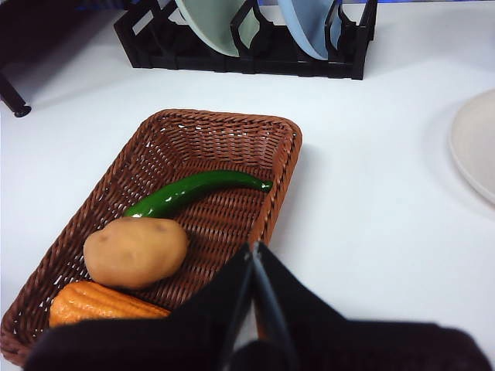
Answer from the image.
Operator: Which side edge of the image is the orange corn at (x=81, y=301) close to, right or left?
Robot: Left.
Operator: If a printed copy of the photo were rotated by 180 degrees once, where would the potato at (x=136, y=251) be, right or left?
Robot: Right.
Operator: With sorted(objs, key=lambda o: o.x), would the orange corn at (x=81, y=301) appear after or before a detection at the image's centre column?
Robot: Before.
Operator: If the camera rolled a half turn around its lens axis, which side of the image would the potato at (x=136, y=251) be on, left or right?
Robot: Right.
